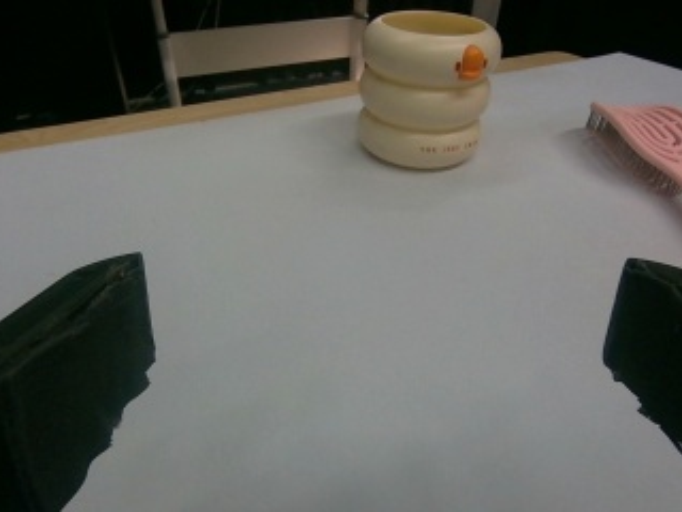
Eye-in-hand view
<question>If you stretched a string from the spot at pixel <186, 344> straight to the spot at pixel <331, 167>, how long would it be (inches)? No need to be exact.</question>
<answer>8 inches.</answer>
<question>So how far is the spot at pixel <382, 154> from the spot at pixel <659, 137> (inches)? No need to be exact.</question>
<answer>8 inches.</answer>
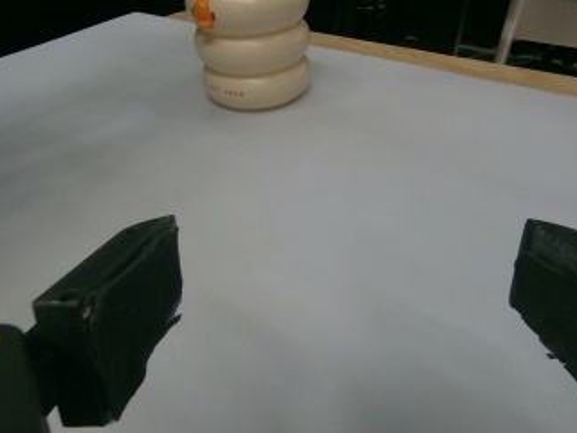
<question>If you stretched a string from the spot at pixel <89, 383> straight to the spot at pixel <320, 139>, how long would it be (inches)? No need to be exact.</question>
<answer>11 inches.</answer>
<question>So how far is the spot at pixel <213, 92> from the spot at pixel <164, 363> (inches)? No need to be exact.</question>
<answer>10 inches.</answer>
